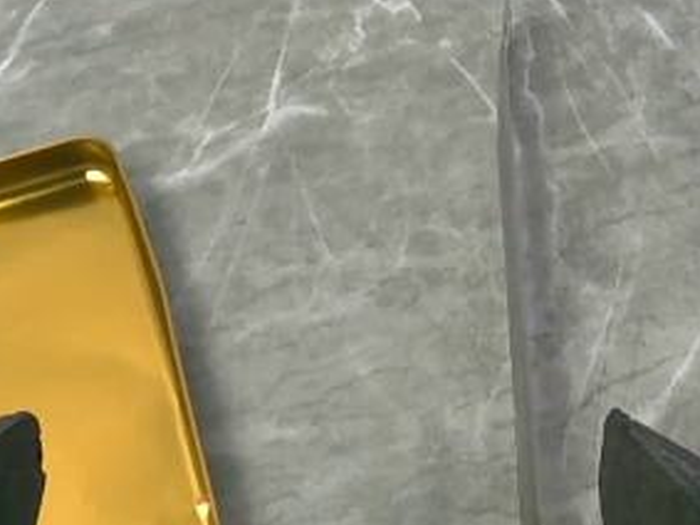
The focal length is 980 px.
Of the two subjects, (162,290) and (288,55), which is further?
(288,55)

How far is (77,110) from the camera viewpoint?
37.3 centimetres

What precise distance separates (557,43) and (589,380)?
0.146m

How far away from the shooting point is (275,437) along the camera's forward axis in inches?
10.85

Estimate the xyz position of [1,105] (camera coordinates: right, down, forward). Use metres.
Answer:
(-0.135, -0.061, 0.381)

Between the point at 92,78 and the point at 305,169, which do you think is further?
the point at 92,78

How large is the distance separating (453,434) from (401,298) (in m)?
0.050

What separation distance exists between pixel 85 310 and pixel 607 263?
0.165 meters

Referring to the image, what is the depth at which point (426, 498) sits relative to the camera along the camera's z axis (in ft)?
0.849

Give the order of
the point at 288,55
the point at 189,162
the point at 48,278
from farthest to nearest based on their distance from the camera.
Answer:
the point at 288,55, the point at 189,162, the point at 48,278

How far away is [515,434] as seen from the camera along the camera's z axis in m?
0.268

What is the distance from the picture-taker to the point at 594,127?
0.338m

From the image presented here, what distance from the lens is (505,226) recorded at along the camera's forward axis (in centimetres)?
31.5

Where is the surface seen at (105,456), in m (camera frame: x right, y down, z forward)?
(-0.070, 0.056, 0.276)

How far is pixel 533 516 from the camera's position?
0.828 feet

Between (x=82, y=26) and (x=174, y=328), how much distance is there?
0.176 meters

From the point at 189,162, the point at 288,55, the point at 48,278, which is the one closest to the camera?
the point at 48,278

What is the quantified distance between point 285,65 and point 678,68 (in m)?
0.144

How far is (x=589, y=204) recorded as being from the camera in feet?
1.040

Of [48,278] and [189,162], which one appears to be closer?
[48,278]

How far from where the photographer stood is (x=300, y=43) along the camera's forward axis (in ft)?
1.254

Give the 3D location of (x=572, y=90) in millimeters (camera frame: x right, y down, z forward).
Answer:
(79, -61, 350)

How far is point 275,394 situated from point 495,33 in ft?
0.563
